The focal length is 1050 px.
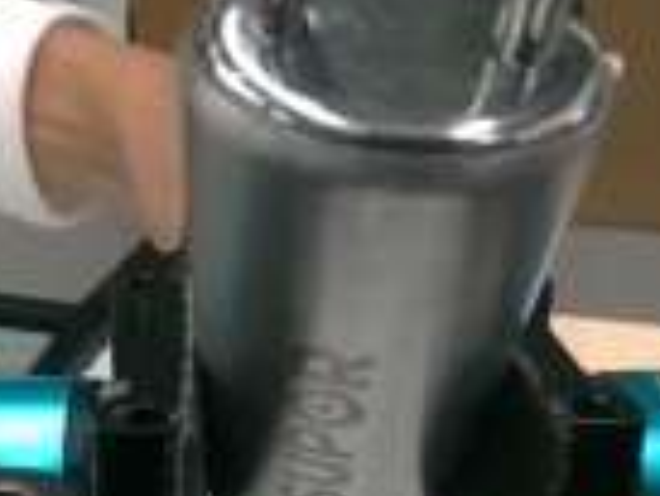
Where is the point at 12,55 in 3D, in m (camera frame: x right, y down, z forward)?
(-0.102, -0.062, 0.329)

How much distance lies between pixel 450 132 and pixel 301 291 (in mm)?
17

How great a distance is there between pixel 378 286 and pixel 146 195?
25.0 centimetres

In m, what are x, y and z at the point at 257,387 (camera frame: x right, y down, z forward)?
(-0.006, 0.012, 0.086)

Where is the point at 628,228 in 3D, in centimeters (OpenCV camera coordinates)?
(54.6, -3.3, 202.0)

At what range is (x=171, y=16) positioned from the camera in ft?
6.003

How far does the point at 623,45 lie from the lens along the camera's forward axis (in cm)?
184.3

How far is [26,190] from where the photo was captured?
0.340 meters

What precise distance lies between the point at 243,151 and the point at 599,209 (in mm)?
1982

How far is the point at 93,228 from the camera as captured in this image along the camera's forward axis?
1.795m

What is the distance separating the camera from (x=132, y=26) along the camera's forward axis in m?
1.853

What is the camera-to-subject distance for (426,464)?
9.2 centimetres

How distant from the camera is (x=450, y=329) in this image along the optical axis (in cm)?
8.1

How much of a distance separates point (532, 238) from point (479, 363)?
0.013 metres

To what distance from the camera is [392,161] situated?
7.0cm

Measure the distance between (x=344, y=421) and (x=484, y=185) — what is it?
0.98 inches

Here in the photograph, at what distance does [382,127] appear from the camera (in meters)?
0.069
